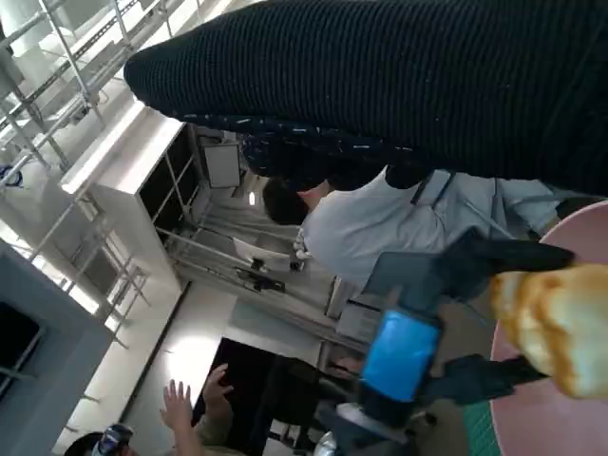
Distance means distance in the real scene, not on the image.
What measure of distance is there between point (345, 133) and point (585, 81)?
0.064 metres

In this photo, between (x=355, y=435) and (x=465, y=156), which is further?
(x=355, y=435)

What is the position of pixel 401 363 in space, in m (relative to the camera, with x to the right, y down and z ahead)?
(0.061, 0.084, 0.234)

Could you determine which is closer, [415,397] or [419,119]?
[419,119]

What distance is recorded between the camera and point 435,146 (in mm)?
121

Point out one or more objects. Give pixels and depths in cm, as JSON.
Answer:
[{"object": "glove", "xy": [398, 85], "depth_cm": 11.6}, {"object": "bread", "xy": [557, 329], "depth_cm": 17.7}]

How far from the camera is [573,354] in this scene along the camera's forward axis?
17.3 cm

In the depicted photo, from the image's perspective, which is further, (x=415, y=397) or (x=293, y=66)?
(x=415, y=397)

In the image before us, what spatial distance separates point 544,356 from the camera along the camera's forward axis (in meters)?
0.184

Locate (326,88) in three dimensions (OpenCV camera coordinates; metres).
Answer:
(0.007, -0.043, 0.119)

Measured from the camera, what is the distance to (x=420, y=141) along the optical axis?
0.398 feet

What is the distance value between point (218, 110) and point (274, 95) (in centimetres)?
2.0

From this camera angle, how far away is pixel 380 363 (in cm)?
23.9

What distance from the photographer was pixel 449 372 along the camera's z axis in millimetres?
259

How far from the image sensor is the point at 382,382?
24.0 centimetres

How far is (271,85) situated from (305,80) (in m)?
0.011

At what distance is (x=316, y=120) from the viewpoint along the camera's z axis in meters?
0.121

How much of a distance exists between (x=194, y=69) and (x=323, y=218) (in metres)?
0.952
